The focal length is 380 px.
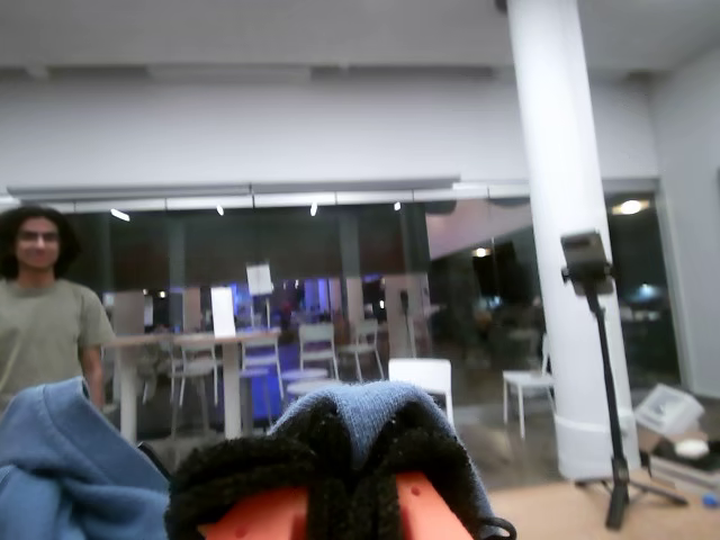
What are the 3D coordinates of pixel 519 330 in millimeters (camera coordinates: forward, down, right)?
(3894, 621, 1941)

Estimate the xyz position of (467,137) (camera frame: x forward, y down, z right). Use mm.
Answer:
(3640, -1246, 1323)

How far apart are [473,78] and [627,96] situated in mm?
1811

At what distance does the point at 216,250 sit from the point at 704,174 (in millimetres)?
4615

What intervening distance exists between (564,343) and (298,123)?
2654 millimetres

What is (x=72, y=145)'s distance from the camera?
10.061 ft

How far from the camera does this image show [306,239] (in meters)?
3.657

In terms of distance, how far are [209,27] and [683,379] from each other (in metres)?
5.384

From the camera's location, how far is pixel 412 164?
353.8 centimetres

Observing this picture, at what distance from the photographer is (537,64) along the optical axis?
2649 millimetres

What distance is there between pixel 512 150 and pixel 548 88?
1138 millimetres

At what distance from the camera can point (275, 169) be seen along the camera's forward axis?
332.8cm

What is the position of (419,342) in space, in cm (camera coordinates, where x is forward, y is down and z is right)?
(379.7, 73.1, 90.5)

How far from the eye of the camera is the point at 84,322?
127.7 centimetres

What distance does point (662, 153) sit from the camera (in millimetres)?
3973

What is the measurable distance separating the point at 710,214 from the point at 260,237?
13.732ft

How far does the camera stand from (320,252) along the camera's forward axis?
12.071ft

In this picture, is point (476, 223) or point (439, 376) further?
point (476, 223)

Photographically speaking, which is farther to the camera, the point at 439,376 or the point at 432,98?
the point at 432,98

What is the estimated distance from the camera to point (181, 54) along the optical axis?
298.4 cm
